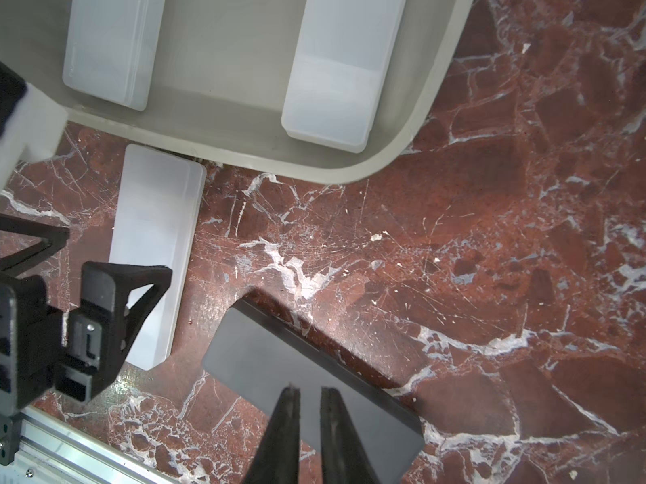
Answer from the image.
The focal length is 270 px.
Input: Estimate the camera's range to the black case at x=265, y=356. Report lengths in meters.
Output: Roughly 0.236 meters
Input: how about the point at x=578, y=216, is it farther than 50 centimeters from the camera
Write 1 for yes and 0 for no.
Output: 0
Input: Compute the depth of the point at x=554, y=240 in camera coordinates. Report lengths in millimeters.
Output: Roughly 219 millimeters
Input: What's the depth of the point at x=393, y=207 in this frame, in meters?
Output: Roughly 0.233 meters
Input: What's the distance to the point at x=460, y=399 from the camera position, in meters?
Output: Roughly 0.243 meters
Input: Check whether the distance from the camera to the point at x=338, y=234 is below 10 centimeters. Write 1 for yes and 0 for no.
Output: 0
